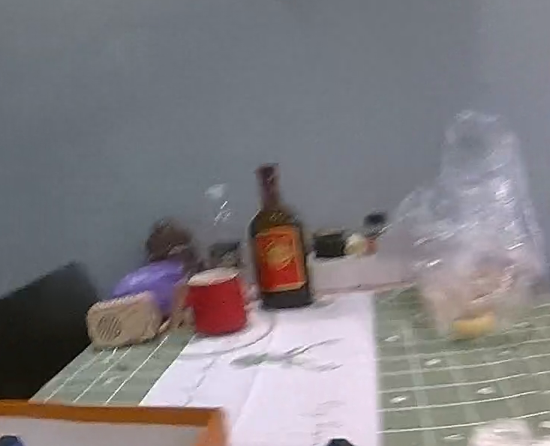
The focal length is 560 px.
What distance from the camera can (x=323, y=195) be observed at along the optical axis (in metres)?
1.123

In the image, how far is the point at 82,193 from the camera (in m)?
1.177

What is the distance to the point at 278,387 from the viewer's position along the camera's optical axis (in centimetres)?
65.6

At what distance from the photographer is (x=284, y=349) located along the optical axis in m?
0.787

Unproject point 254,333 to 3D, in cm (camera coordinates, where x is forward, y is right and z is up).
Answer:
(87.4, -3.1, -17.4)

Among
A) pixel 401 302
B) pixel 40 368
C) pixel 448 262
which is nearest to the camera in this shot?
pixel 448 262

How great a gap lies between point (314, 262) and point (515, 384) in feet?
1.742

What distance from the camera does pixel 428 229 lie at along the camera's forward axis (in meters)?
0.775

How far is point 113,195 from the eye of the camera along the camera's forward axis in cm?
117.0

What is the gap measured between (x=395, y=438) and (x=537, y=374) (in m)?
0.208

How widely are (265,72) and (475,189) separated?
464 millimetres

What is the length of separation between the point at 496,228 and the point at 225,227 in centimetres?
50.8

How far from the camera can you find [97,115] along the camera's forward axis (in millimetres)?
1150

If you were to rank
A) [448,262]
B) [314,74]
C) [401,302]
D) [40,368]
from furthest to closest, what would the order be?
[314,74] > [401,302] > [40,368] > [448,262]

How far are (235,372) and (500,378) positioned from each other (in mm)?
343

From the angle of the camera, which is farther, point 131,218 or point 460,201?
point 131,218

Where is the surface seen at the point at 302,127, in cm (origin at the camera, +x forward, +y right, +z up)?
(111.1, 5.7, 19.0)

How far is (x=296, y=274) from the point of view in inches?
38.12

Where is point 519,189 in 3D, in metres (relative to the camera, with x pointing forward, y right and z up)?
(0.921, 0.430, 0.071)

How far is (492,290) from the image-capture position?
70.3 centimetres

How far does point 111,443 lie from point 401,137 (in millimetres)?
867

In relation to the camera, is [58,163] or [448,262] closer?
[448,262]

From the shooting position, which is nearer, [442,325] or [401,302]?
[442,325]
